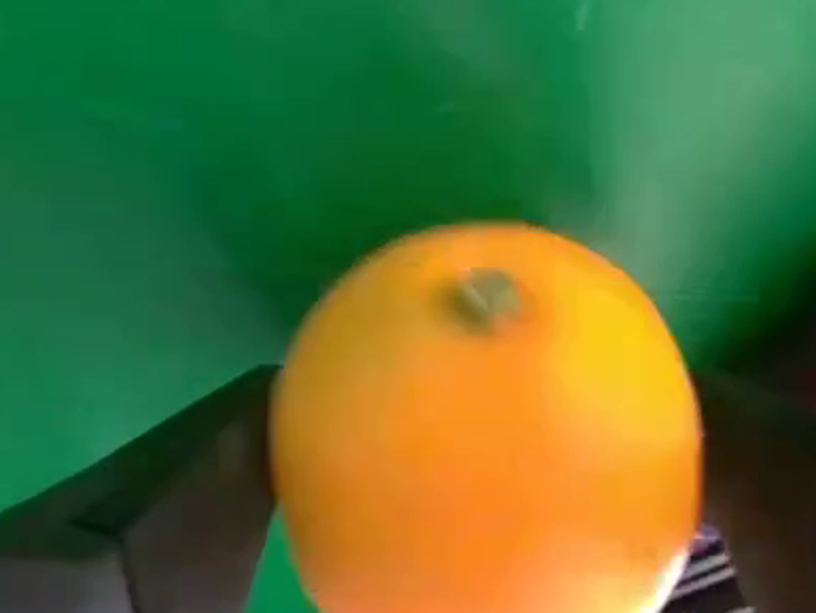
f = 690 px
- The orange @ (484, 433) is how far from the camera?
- 3.0 inches.
